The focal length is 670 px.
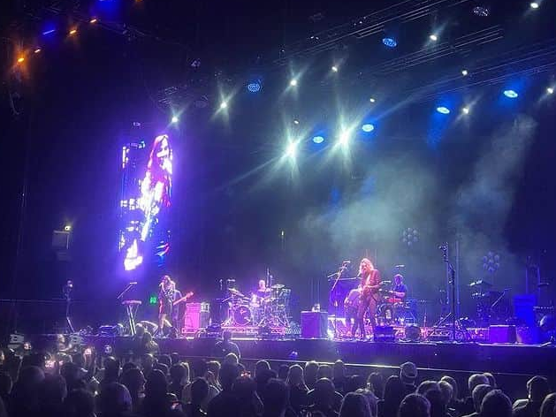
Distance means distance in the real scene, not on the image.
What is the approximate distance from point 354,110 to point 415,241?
483cm

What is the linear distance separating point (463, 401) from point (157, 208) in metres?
16.4

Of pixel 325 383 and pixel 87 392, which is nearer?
pixel 87 392

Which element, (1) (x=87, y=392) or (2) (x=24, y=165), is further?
(2) (x=24, y=165)

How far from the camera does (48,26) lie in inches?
698

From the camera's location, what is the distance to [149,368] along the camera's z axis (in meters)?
8.21

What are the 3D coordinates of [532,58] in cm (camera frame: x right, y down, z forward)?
(622, -365, 1639)

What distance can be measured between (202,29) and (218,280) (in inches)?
374

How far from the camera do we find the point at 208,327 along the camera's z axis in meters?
20.1

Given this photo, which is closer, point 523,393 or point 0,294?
point 523,393

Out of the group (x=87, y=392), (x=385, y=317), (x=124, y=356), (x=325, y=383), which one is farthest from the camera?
(x=385, y=317)

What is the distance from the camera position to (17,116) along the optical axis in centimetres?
1953

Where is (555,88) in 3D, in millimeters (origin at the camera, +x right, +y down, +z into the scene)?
(7535, -3239, 18178)

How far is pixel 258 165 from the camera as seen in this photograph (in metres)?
23.8

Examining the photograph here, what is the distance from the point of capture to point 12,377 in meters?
8.39

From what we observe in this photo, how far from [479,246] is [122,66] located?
12.5 metres

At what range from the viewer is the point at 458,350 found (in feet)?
39.3

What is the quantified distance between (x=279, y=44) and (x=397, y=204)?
794 cm

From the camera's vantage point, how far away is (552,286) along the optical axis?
18356 millimetres

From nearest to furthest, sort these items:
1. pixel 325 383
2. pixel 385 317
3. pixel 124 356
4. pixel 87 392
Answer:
pixel 87 392, pixel 325 383, pixel 124 356, pixel 385 317

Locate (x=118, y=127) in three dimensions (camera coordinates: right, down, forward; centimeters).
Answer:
(-537, -270, 2254)

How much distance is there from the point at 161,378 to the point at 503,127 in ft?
55.7

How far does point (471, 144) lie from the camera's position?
20.6 metres
